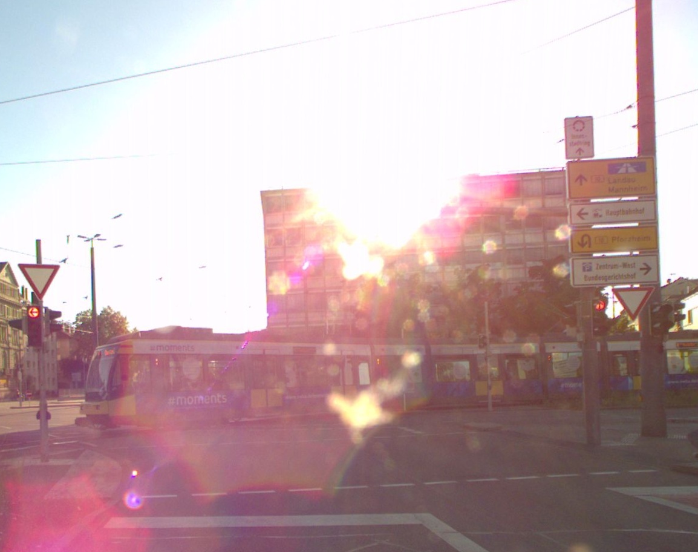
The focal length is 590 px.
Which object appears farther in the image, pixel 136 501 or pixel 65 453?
pixel 65 453

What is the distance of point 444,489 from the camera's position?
827 centimetres

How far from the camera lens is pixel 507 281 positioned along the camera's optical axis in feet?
191

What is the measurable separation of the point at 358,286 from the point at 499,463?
46.1m

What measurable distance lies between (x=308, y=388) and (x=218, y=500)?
15756 millimetres

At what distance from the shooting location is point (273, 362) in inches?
855

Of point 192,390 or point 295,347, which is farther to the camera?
point 295,347

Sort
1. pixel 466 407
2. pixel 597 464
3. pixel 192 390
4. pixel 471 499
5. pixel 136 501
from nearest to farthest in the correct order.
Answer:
pixel 136 501 < pixel 471 499 < pixel 597 464 < pixel 192 390 < pixel 466 407

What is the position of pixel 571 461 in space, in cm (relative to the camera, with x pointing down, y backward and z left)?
(327, -1110, -381)

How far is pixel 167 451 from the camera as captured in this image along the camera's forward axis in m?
12.4

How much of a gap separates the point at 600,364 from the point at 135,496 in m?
28.8

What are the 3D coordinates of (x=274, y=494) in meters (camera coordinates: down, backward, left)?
(2.88, -7.60, 0.99)

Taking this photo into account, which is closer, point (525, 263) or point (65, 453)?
point (65, 453)

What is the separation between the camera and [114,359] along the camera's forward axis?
19.2 metres

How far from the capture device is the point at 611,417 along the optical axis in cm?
2155

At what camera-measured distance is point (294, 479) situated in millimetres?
9002

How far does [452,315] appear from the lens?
50565 millimetres

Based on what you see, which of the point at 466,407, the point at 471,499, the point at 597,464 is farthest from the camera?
the point at 466,407

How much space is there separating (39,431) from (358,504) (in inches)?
656

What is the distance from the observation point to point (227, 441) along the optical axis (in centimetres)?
1464

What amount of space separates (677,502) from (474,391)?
21.3m

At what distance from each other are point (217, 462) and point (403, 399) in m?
16.9

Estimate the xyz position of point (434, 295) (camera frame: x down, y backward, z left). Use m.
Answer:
(1.92, -57.23, -7.30)
